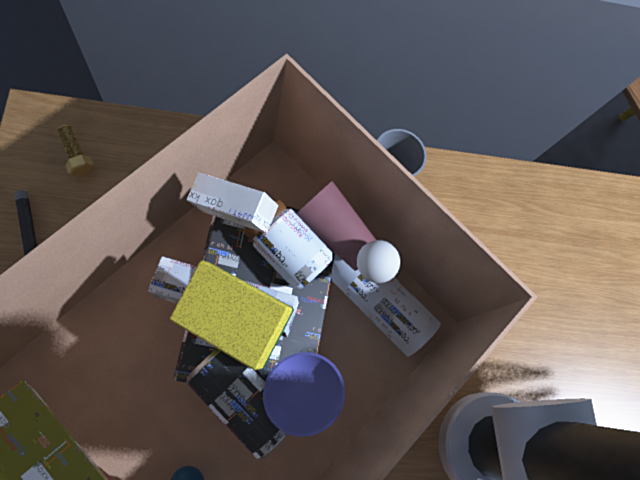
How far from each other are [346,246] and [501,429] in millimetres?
274

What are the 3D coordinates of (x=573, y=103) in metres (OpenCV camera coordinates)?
(0.544, -0.293, 1.184)

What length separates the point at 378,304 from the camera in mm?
745

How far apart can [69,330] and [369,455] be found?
16.64 inches

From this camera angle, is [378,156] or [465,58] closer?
[378,156]

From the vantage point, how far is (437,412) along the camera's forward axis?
1.842ft

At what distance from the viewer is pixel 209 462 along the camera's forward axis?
71.6 cm

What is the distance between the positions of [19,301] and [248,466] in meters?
0.349

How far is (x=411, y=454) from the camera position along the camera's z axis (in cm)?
76.0

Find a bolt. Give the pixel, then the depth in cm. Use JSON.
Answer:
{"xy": [74, 153], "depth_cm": 77.9}

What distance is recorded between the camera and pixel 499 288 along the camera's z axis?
2.143ft

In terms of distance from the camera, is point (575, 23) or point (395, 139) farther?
point (575, 23)

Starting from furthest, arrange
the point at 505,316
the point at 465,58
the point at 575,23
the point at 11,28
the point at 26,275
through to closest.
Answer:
the point at 11,28 > the point at 465,58 > the point at 575,23 > the point at 505,316 > the point at 26,275

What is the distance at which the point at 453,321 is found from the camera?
32.20 inches

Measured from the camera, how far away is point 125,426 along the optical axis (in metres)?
0.712

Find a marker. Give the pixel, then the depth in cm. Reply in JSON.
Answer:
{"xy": [25, 221], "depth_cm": 75.0}

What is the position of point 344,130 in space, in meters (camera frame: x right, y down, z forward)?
(0.030, -0.132, 0.666)

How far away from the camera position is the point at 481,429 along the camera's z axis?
72.1cm

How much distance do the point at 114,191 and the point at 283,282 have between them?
9.31 inches
